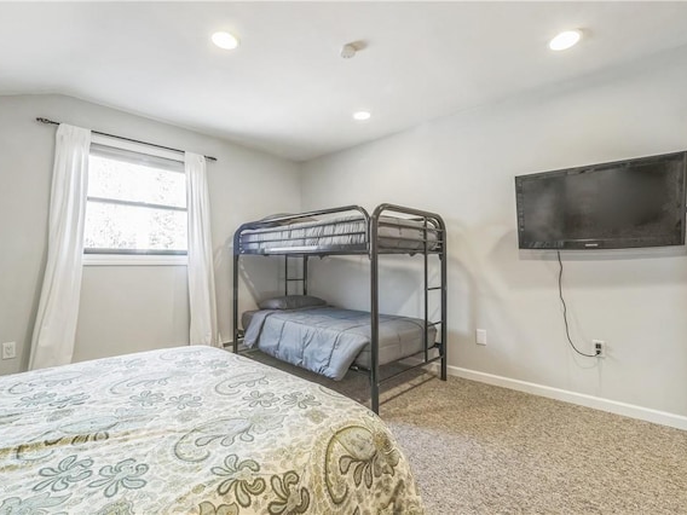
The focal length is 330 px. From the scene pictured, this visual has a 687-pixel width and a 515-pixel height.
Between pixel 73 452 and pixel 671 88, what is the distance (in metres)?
3.41

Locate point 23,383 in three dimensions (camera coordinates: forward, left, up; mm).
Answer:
(1188, 1208, -476)

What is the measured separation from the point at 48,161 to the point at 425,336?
10.8 feet

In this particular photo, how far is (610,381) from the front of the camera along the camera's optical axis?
232cm

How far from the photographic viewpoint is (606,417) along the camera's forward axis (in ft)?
7.31

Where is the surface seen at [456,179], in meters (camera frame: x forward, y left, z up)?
(3.01, -1.02, 0.71)

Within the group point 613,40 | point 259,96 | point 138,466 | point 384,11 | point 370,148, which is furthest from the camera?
point 370,148

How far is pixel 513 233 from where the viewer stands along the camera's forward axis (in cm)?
270

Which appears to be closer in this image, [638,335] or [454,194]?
[638,335]

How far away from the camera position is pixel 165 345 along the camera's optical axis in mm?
3038

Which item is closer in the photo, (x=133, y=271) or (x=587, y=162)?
(x=587, y=162)

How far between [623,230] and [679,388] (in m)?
1.03

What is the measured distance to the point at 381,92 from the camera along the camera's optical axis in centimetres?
257

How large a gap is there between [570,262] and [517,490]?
5.37 feet

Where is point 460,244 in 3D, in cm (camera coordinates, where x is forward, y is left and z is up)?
(299, -104, 12)

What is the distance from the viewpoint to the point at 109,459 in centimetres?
73

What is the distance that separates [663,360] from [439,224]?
5.62 feet

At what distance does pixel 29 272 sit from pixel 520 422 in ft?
11.9

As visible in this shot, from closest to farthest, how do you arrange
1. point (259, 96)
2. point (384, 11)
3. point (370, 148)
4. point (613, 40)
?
point (384, 11) < point (613, 40) < point (259, 96) < point (370, 148)

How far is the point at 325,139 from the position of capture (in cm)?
358

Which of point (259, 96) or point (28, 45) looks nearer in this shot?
point (28, 45)

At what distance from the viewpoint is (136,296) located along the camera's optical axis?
2.89 metres

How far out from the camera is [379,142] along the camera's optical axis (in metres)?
3.56
